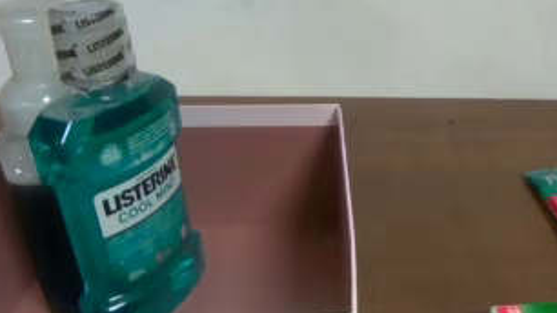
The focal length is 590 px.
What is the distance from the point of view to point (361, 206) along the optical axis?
442 millimetres

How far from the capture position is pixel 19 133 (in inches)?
11.84

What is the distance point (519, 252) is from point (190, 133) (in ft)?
0.76

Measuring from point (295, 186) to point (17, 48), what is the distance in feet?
0.62

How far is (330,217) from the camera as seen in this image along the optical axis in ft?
1.36

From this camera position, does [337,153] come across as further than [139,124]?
Yes

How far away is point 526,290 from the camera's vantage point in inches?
13.73

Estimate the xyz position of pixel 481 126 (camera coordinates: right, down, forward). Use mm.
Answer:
(198, -29, 554)

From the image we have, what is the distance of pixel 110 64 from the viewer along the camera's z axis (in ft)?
0.91

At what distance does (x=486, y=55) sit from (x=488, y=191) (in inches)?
7.94

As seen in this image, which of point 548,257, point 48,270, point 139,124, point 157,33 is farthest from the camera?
point 157,33

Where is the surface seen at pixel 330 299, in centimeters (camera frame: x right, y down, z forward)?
(3.2, 8.6, 35.4)

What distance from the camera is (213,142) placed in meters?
0.40

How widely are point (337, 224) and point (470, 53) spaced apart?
0.29 meters

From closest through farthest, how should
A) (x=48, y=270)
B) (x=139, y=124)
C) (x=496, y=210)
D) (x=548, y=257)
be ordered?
1. (x=139, y=124)
2. (x=48, y=270)
3. (x=548, y=257)
4. (x=496, y=210)

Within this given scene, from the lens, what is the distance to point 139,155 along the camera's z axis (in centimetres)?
29.5

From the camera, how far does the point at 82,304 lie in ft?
1.07

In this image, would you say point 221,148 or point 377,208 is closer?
point 221,148

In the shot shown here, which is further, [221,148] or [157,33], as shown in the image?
[157,33]

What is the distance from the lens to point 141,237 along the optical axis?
315 millimetres

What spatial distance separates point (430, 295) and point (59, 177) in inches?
8.46

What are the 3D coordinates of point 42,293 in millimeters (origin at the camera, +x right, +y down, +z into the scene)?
(-127, 76, 349)

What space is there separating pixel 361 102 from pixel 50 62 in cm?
37.9
